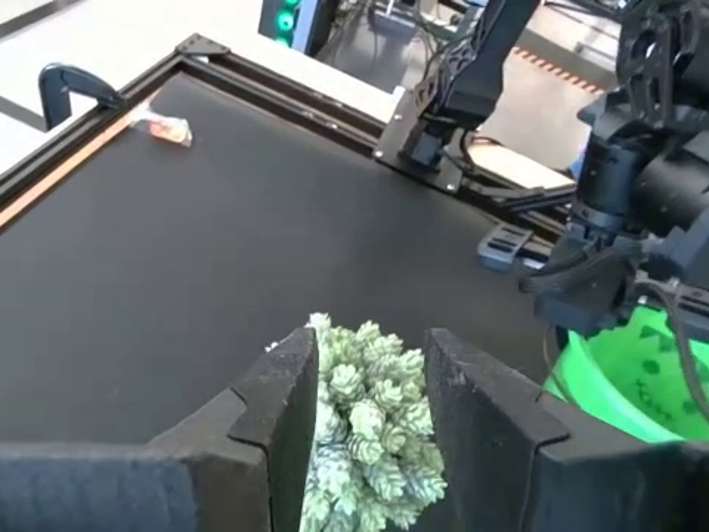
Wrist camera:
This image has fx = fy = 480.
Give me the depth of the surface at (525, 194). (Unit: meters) 0.666m
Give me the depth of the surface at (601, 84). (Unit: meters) 3.246m
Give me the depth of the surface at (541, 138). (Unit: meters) 2.582m
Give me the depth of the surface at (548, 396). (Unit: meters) 0.073m
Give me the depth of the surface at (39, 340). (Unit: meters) 0.390m
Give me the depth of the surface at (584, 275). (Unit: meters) 0.337m
